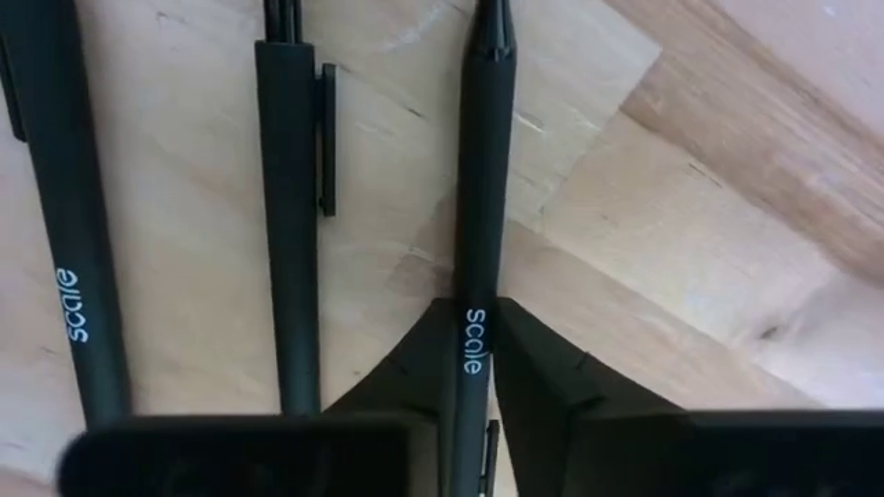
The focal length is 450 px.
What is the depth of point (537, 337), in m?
0.08
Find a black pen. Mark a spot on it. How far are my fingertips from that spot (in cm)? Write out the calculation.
Where the fingertips would meet: pixel (486, 325), depth ≈ 10.9 cm
Black pen: pixel (296, 94), depth ≈ 7.5 cm
Forward = object depth − fingertip depth = 7.5 − 10.9 = -3.4 cm
Right of the fingertips ≈ -3.5 cm
Down from the fingertips ≈ -4.4 cm
Distance = √(forward² + right² + down²) = √((-3.4)² + (-3.5)² + (-4.4)²) = 6.6 cm
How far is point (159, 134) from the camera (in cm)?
8.0
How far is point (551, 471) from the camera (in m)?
0.07
